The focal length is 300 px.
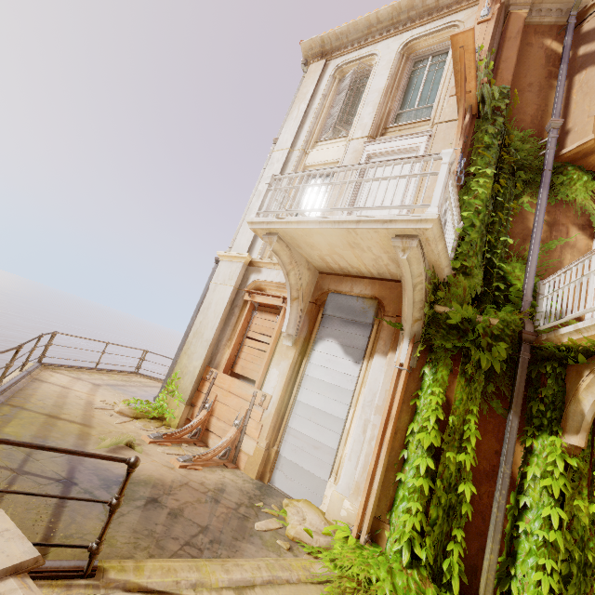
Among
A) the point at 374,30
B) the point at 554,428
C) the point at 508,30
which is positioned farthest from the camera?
the point at 374,30

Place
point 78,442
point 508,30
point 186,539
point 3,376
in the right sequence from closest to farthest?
point 186,539 < point 78,442 < point 3,376 < point 508,30

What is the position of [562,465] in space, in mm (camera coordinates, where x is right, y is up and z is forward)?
(3659, -2314, 4102)

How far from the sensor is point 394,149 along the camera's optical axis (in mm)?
7242

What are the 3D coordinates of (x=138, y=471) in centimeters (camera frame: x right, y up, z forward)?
(-249, -274, 467)

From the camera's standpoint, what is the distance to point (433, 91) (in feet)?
26.1

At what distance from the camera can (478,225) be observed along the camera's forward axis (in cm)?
564

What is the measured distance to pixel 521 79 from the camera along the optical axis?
22.4 feet

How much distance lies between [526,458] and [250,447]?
4.80 m

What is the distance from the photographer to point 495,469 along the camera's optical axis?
4711mm

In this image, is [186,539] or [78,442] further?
[78,442]

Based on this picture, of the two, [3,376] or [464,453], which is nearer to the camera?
[464,453]

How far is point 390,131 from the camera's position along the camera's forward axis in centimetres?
790

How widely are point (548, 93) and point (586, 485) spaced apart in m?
7.69

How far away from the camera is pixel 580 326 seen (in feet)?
12.7

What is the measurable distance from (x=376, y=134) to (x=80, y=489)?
9.37 m

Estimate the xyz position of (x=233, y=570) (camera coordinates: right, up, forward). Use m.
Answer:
(-0.69, -2.95, 3.22)

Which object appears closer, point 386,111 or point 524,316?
point 524,316

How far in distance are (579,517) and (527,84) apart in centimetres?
840

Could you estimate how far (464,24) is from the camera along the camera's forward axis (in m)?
7.65

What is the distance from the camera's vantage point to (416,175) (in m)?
4.42

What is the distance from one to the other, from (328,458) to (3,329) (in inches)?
3088

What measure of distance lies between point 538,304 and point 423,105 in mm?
5980
